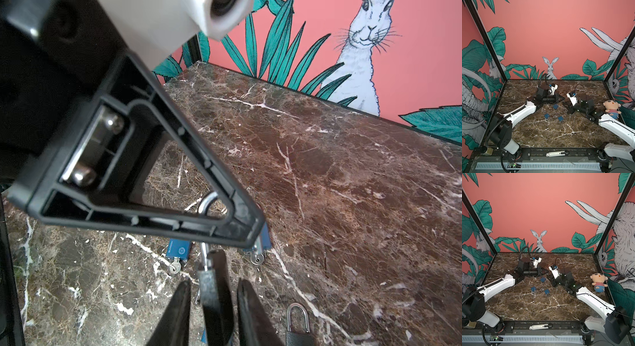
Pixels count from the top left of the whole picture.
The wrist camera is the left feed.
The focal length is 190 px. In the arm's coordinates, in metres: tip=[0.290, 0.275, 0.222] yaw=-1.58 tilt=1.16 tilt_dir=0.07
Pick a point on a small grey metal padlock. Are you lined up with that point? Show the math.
Small grey metal padlock: at (206, 281)
Where the gripper would land if it went straight down: (209, 290)
Offset right in the picture ≈ 0.001 m
Offset up in the picture ≈ 0.001 m
Picture right, in the arm's axes = (cos(yaw), sin(yaw)) = (cos(-1.58), sin(-1.58)) = (-0.009, -1.000)
Picture up, in the arm's axes = (-sin(yaw), cos(yaw)) = (1.000, -0.009)
Move = offset right × picture right + offset up × picture up = 0.001 × (-0.009, -1.000) + 0.001 × (1.000, -0.009) = (0.001, -0.001) m
Goal = tip + move = (0.290, 0.275) + (0.001, -0.001) = (0.291, 0.274) m
Distance to move = √(0.001² + (-0.001)²) = 0.001 m
Lined up (within 0.02 m)? 0.001 < 0.02, so yes
